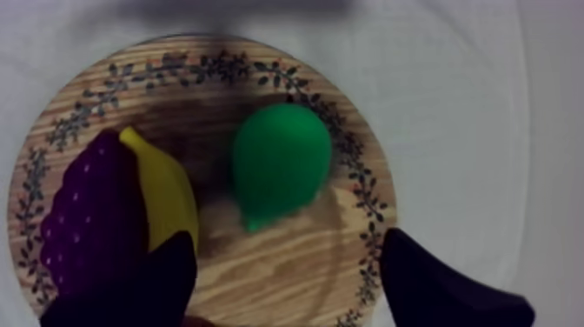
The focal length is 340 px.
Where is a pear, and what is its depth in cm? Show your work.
Pixel: (280, 165)
Edges: (265, 108), (297, 210)
Size in the image = √((297 - 265)² + (210 - 108)²) = 107 px
Actual size ≈ 6.0 cm
Distance from the camera = focal length × actual size / size in the image = 340 × 6.0 / 107 = 19.1 cm
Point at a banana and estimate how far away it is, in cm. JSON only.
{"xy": [161, 191], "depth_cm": 19.0}
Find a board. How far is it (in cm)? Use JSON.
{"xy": [200, 64], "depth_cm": 20.1}
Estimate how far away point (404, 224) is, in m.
0.284
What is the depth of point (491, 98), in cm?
29.1
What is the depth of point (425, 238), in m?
0.296
